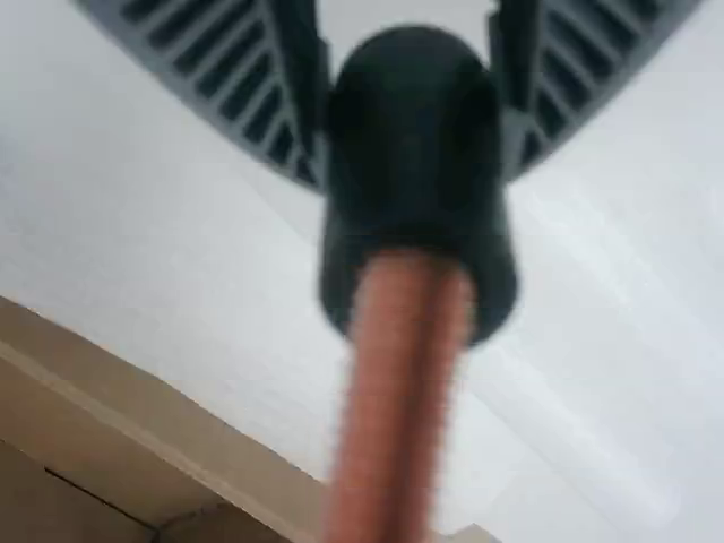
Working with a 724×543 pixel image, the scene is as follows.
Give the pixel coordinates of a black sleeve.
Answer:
(413,170)

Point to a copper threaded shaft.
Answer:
(396, 396)

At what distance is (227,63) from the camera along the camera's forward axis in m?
0.068

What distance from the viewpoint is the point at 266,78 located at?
72mm

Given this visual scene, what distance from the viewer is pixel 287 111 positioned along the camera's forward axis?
77mm

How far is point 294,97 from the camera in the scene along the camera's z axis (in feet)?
0.246

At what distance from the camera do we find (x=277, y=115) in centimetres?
7.8
